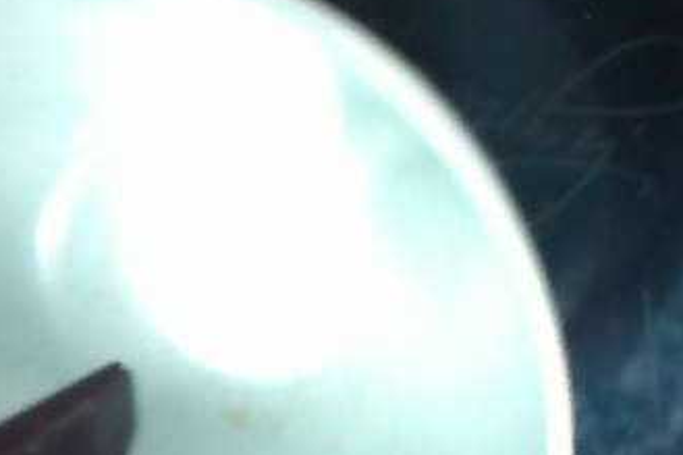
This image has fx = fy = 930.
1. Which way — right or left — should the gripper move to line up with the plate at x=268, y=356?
left
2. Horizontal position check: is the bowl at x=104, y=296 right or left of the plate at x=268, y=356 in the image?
left
